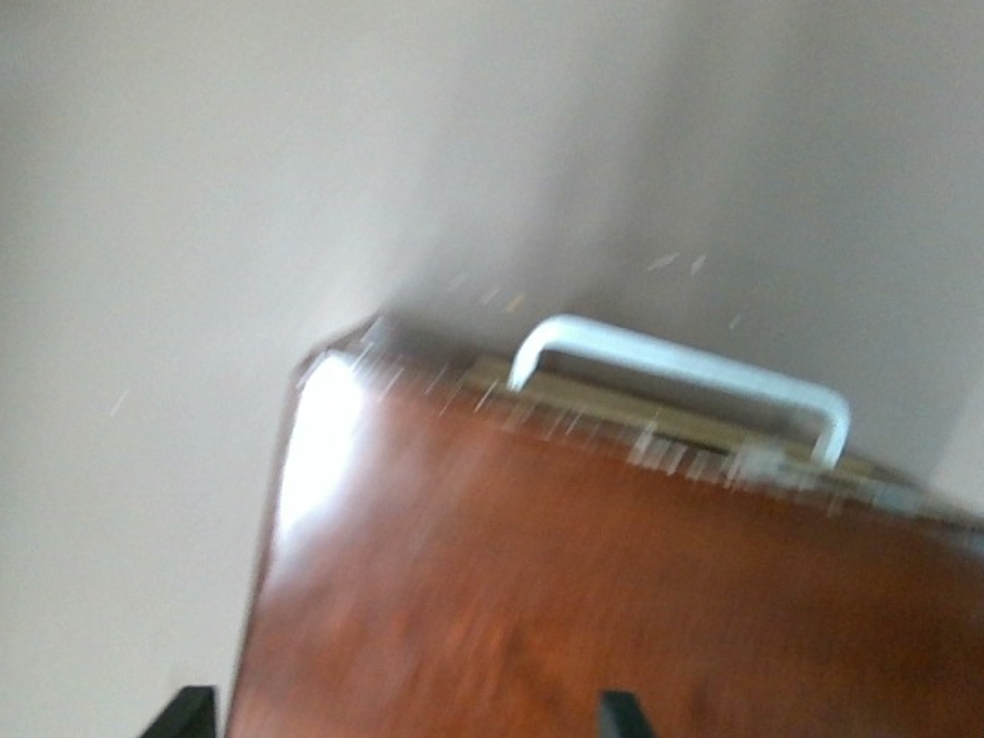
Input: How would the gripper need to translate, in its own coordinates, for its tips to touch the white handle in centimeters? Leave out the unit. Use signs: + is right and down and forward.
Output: [7.0, -9.9, 18.9]
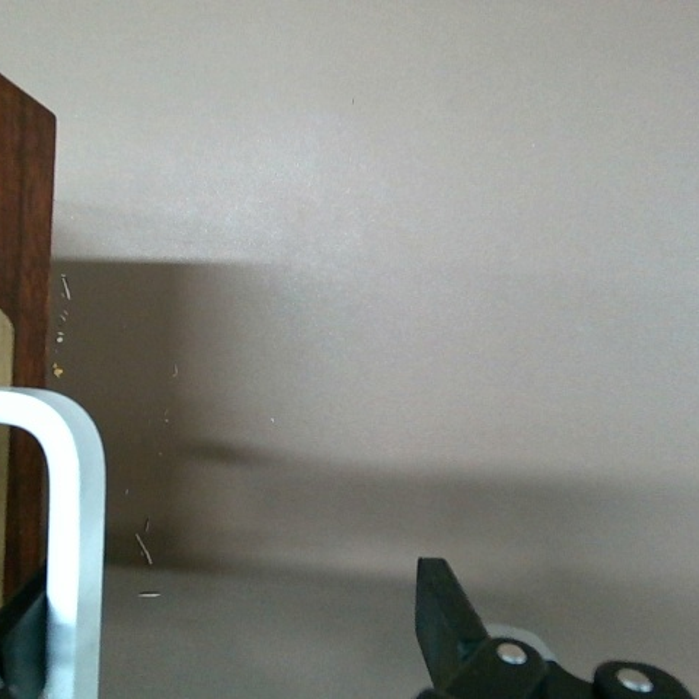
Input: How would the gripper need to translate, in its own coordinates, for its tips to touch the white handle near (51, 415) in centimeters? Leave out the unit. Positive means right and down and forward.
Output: [-4.2, -5.2, -3.4]
